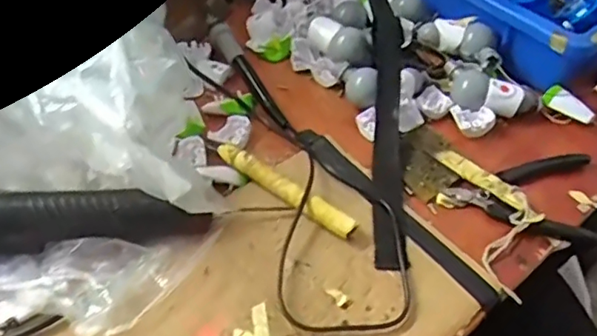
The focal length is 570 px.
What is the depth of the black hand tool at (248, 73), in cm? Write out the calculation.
Opposite edges: (216, 23), (282, 128)
Real size across the view ≈ 11.7 cm
Size in the image = √((282 − 216)² + (128 − 23)²) = 124 px
Depth = focal length × real size ÷ size in the image = 570 × 11.7 ÷ 124 = 53.8 cm
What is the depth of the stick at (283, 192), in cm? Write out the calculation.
Opposite edges: (218, 146), (352, 231)
Real size across the view ≈ 12.5 cm
Size in the image = √((352 − 218)² + (231 − 146)²) = 159 px
Depth = focal length × real size ÷ size in the image = 570 × 12.5 ÷ 159 = 44.8 cm
